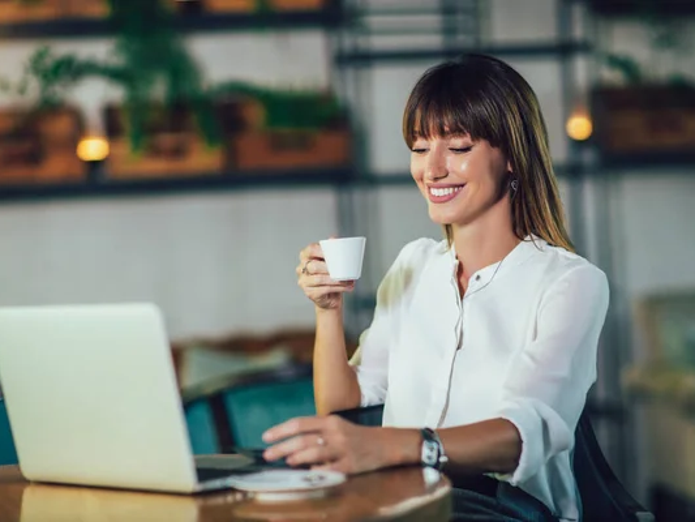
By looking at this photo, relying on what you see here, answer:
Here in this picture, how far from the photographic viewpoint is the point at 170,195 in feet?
15.1

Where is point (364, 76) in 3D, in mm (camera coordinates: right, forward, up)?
(64, 4695, 692)

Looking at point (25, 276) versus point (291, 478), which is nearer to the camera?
point (291, 478)

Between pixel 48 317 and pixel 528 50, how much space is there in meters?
3.59

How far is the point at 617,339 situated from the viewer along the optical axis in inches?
190

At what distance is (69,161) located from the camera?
424cm

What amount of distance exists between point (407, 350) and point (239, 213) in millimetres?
2822

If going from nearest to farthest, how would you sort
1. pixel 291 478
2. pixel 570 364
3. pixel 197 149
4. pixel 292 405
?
pixel 291 478, pixel 570 364, pixel 292 405, pixel 197 149

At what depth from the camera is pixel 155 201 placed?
461 cm

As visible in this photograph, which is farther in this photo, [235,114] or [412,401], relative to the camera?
[235,114]

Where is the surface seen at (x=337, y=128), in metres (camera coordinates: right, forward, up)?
(-0.04, 4.35, 0.46)

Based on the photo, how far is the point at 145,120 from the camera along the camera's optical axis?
14.0ft

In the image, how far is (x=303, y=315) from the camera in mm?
4674

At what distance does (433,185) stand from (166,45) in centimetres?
279

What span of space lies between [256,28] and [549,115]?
46.8 inches

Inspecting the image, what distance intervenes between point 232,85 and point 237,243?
0.65 meters

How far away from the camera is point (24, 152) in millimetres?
4227

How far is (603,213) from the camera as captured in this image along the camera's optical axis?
15.9 feet

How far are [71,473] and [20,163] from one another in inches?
116

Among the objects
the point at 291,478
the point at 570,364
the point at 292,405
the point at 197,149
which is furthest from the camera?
the point at 197,149

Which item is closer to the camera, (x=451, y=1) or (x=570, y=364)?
(x=570, y=364)

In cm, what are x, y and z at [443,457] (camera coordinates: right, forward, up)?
(11, 147, -23)

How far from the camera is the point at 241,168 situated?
14.2 ft
